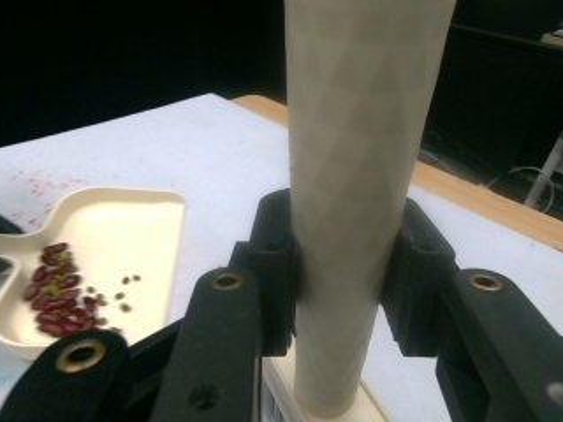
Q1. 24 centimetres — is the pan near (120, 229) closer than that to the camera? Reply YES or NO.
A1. NO

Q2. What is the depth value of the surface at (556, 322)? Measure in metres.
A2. 0.289 metres or so.

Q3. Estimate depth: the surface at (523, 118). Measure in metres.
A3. The surface at (523, 118) sits about 1.466 metres away.

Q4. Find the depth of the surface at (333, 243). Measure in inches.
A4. That's 3.1 inches.

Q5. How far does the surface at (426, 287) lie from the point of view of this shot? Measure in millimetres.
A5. About 76 millimetres from the camera.

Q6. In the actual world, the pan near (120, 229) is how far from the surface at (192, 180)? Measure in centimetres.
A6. About 10.2 centimetres.

